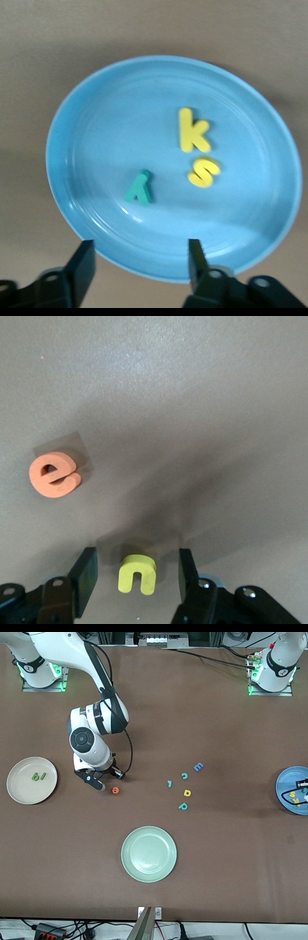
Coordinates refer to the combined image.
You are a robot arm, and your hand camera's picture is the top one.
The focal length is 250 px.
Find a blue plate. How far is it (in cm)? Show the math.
Pixel: (110, 128)
Edges: (51, 189), (295, 146)
Size in the image = √((295 - 51)² + (189 - 146)²) = 248 px
Physical size ≈ 19.2 cm
Depth = focal length × physical size / size in the image = 250 × 19.2 / 248 = 19.4 cm
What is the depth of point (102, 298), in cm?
30.7
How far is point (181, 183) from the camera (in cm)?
20.7
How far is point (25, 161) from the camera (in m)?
0.241
